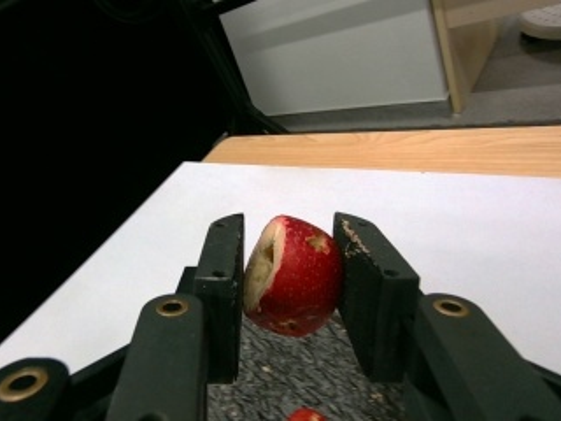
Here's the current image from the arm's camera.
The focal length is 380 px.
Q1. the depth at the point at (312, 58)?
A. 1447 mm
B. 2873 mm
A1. A

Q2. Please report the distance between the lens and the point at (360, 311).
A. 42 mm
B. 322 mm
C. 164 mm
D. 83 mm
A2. D

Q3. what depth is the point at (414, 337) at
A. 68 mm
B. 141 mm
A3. A

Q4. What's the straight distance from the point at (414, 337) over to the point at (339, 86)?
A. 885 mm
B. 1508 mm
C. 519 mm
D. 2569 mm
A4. B

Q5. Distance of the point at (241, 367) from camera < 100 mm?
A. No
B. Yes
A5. A

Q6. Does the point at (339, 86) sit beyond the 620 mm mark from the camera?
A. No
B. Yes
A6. B

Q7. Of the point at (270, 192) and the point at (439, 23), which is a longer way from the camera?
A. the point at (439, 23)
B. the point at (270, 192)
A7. A

